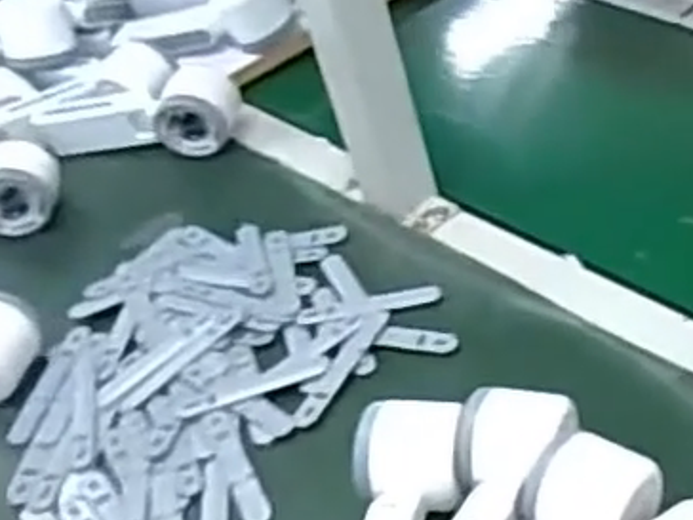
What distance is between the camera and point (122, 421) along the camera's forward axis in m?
0.765

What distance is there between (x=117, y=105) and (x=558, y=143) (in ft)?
1.309

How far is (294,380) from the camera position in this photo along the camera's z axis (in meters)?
0.753

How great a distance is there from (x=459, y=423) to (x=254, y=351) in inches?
7.91

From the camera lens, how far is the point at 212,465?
716 mm

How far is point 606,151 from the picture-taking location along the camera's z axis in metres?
1.099

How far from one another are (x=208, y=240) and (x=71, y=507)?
0.802 ft

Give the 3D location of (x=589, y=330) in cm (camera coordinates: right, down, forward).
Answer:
(15.2, 4.5, 71.1)

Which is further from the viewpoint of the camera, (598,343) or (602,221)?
(602,221)

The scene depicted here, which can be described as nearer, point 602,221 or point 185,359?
point 185,359

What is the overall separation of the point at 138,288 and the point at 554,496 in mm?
382

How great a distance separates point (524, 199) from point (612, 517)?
1.917ft

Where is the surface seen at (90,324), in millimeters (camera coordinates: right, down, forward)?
(-168, 44, 844)

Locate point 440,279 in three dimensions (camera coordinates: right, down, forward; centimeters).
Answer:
(6.5, 1.3, 79.0)

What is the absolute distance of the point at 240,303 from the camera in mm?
817

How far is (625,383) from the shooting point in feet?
2.191

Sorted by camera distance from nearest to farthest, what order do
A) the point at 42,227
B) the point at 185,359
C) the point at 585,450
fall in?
1. the point at 585,450
2. the point at 185,359
3. the point at 42,227

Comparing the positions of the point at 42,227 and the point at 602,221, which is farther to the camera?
the point at 602,221

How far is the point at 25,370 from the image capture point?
31.45 inches

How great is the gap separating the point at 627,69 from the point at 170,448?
58.5 cm

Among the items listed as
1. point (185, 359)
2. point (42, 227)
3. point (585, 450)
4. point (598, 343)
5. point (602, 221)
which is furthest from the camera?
point (602, 221)

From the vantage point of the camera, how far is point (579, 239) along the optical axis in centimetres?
110.8

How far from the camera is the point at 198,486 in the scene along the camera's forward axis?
707mm
